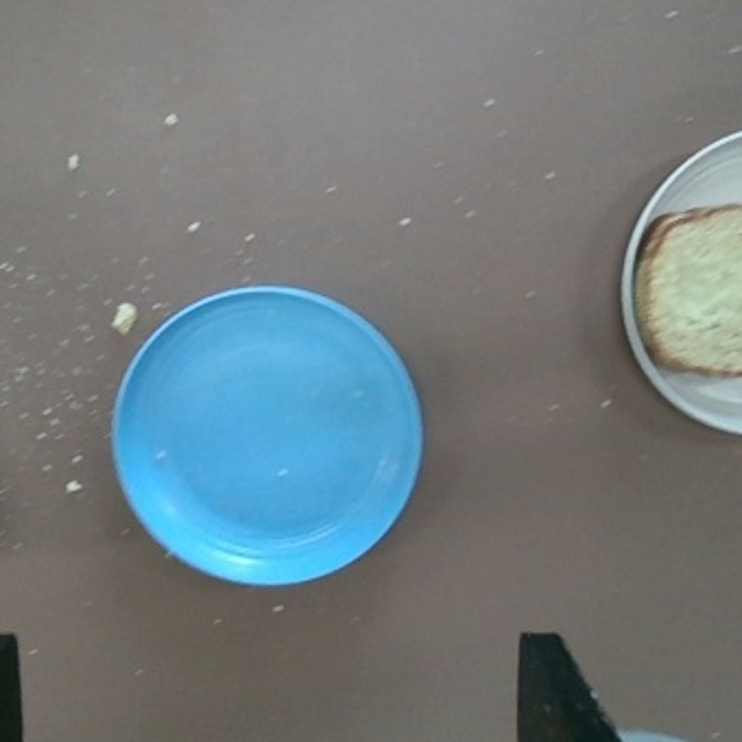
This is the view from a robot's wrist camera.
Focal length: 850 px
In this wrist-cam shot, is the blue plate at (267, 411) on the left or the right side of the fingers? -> Left for the blue plate.
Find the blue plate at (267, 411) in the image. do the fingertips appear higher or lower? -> The fingertips are lower in the image.
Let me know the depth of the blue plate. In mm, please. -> About 560 mm.
